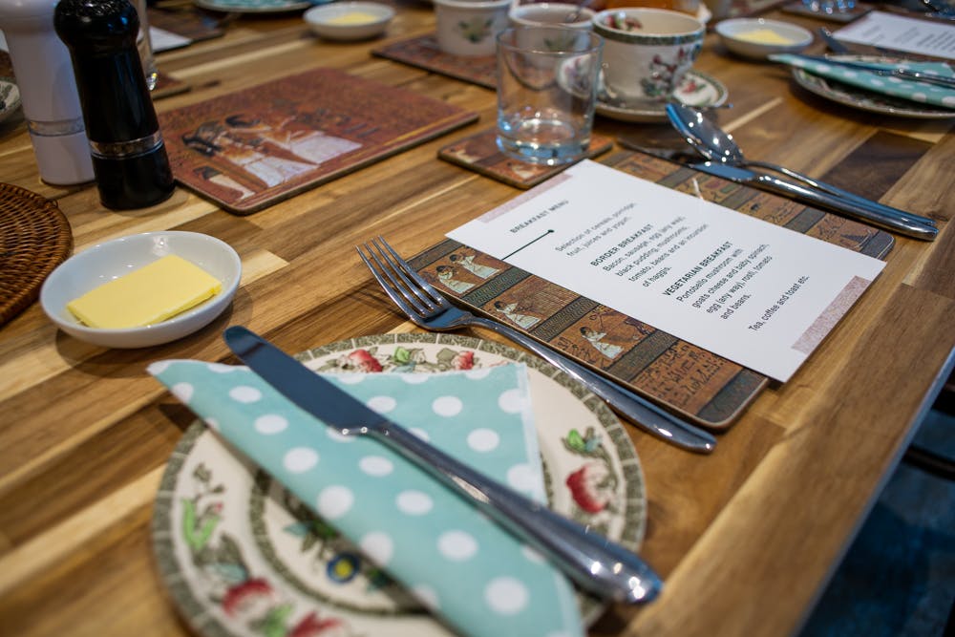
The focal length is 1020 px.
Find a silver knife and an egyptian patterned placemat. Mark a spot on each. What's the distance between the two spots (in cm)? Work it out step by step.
Silver knife: pixel (468, 482), depth ≈ 37.2 cm
Egyptian patterned placemat: pixel (621, 332), depth ≈ 47.3 cm
Offset in the image plane ≈ 8.8 cm
Depth offset = 47.3 - 37.2 = 10.1 cm
Straight-line distance = sqrt(offset in the image plane^2 + depth offset^2) = sqrt(8.8^2 + 10.1^2) = 13.4 cm
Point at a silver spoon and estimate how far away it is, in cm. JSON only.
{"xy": [733, 157], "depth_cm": 64.1}
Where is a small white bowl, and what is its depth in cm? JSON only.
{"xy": [128, 262], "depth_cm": 50.6}
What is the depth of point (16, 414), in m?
0.43
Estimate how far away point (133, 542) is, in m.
0.38
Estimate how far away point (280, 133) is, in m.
0.66
